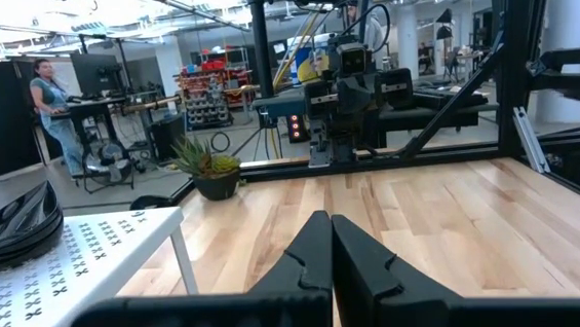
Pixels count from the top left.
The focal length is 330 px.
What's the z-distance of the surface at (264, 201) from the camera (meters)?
0.681 meters

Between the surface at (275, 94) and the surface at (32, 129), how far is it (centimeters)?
442.1 centimeters

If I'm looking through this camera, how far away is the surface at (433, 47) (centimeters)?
391.1 centimeters

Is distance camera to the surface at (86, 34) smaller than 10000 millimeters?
yes

